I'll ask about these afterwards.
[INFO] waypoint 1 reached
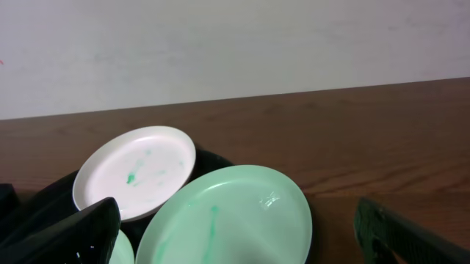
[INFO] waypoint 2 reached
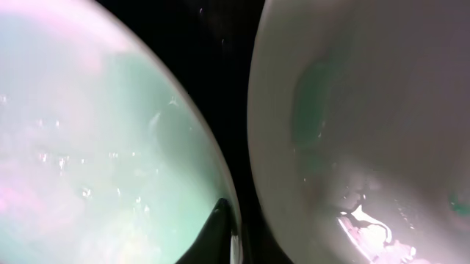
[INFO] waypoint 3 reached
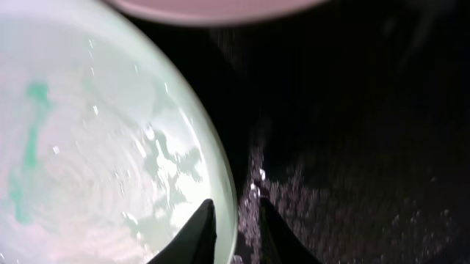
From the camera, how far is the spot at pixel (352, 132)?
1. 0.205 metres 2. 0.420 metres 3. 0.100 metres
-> 3.
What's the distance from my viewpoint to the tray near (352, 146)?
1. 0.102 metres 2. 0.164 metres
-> 1.
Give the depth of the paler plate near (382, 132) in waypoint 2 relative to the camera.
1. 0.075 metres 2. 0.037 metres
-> 1.
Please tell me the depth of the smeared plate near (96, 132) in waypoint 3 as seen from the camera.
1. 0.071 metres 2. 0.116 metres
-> 2.
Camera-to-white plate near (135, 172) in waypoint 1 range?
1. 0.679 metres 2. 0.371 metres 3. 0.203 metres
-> 2.
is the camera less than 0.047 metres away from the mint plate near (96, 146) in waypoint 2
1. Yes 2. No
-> 2.
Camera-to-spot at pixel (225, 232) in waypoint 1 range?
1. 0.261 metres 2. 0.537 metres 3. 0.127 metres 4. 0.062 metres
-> 1.
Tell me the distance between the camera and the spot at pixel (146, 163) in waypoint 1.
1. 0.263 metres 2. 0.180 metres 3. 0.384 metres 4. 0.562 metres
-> 3.
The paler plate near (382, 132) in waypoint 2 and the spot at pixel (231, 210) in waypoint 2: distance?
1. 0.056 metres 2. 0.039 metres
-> 1.
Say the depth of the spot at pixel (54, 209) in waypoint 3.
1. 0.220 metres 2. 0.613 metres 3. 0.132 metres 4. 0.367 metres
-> 3.
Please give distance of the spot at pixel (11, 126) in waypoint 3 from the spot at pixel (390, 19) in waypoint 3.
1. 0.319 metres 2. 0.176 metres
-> 2.
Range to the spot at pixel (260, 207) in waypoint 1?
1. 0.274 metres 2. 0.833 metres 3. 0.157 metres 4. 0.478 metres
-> 1.
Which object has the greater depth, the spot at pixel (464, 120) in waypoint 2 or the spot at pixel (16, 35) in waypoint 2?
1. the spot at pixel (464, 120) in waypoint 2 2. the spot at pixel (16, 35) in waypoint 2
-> 2.
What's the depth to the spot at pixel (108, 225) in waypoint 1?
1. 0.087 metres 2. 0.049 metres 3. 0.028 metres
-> 1.
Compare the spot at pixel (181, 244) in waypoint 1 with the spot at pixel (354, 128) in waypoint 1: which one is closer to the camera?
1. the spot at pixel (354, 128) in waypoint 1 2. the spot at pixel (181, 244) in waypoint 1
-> 2.
